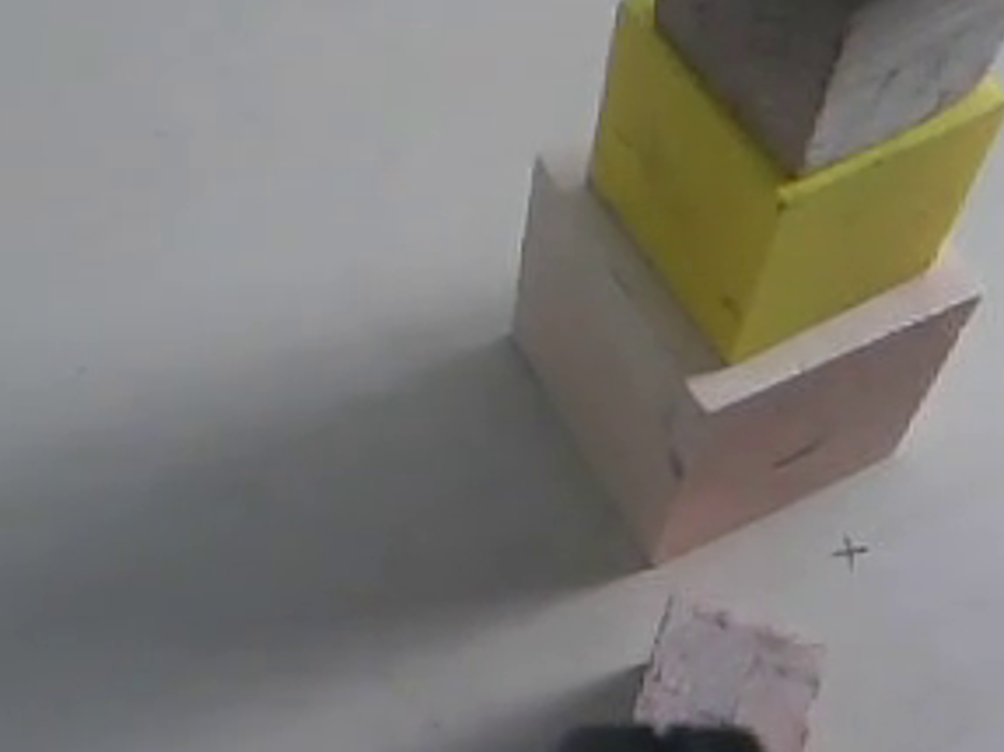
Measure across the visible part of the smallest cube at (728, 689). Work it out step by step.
Physical size ≈ 3.8 cm
Opposite edges: (648, 661), (810, 718)
Size in the image = sqrt((810 - 648)^2 + (718 - 661)^2) = 172 px
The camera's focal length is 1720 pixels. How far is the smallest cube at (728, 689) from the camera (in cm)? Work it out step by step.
Distance = focal length * physical size / size in the image = 1720 * 3.8 / 172 = 38.0 cm
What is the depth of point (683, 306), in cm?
38.7
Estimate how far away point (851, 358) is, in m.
0.396
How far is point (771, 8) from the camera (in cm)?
31.6
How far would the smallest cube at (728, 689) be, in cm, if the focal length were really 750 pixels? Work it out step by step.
Distance = focal length * physical size / size in the image = 750 * 3.8 / 172 = 16.6 cm
